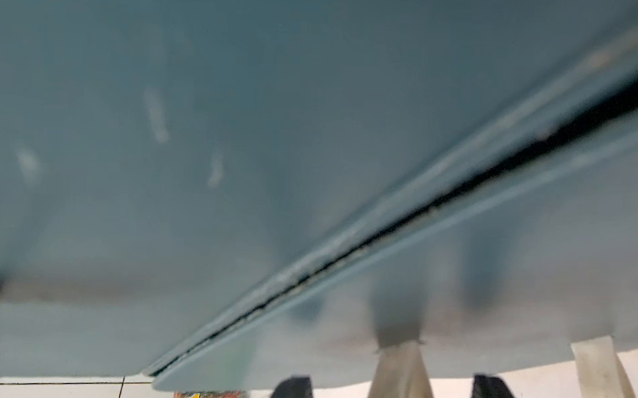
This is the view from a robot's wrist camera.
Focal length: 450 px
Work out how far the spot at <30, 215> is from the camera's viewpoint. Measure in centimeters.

5.1

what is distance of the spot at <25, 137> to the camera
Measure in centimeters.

4.1

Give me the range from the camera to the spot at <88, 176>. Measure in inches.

1.8

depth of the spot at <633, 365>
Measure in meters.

0.156

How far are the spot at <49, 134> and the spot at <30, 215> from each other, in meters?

0.014

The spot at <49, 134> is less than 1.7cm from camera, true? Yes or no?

No.

